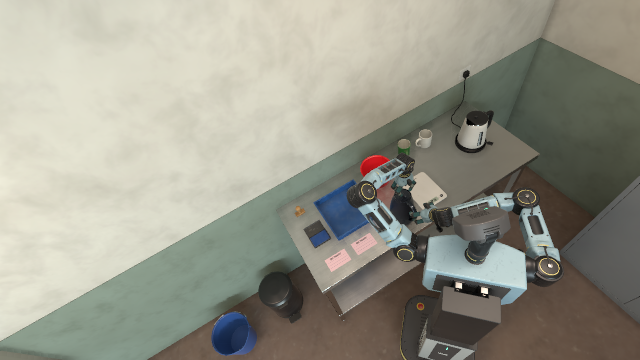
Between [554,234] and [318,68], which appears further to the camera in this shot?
[554,234]

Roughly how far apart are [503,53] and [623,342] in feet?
6.527

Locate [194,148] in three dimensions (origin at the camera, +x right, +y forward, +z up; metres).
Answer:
(-0.553, 1.433, 0.139)

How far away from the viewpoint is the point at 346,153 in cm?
199.7

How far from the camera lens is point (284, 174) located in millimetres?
1851

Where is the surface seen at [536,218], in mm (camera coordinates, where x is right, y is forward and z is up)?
(815, 1224, -145)

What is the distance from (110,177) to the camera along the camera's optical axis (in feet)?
4.359

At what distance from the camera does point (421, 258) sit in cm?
122.8

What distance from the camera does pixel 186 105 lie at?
127.9 centimetres

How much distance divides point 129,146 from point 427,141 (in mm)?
1612

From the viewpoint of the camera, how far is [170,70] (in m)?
1.160

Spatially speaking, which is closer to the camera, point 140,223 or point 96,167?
point 96,167

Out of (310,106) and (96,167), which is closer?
(96,167)

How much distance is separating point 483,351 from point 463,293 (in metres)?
1.409

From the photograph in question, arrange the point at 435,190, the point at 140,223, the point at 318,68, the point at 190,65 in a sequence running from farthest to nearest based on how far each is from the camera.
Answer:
1. the point at 435,190
2. the point at 140,223
3. the point at 318,68
4. the point at 190,65

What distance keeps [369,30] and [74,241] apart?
162.7 centimetres

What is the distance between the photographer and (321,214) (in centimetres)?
190.0

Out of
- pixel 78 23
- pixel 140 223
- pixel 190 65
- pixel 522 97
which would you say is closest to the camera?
pixel 78 23

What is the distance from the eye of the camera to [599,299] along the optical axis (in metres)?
2.215

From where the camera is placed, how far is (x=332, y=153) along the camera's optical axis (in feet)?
6.353

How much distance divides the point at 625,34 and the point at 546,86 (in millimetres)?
579

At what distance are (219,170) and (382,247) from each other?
94.4 centimetres

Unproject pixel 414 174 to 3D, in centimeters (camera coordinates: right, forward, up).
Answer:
(57.9, 199.2, 3.4)
